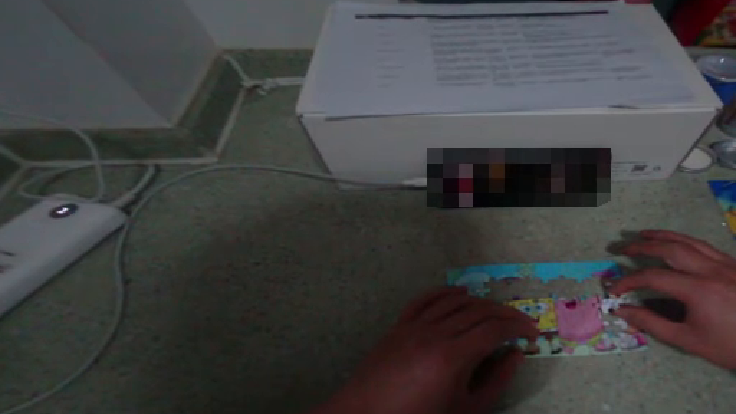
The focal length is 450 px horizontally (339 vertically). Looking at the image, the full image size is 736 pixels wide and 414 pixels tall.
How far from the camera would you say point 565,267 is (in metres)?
0.358

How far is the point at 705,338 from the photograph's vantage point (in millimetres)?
239

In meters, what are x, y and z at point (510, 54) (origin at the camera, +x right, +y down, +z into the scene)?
(0.128, -0.185, 0.393)

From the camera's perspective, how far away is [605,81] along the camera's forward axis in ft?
1.127

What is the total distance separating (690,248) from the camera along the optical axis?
27.7 centimetres

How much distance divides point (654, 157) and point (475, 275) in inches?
9.21

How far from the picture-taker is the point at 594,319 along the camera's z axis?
0.320m

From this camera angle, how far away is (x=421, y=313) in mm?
304

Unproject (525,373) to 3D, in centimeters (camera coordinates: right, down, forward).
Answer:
(11.4, 16.4, 30.8)

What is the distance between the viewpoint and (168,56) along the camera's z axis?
1.664 feet

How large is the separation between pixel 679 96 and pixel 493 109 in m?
0.159

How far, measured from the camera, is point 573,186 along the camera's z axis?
0.379 m

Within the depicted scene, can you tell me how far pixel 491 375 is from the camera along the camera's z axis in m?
0.280

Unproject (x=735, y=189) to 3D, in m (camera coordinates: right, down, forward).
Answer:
(0.375, -0.025, 0.374)

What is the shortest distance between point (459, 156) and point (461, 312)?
0.661 ft
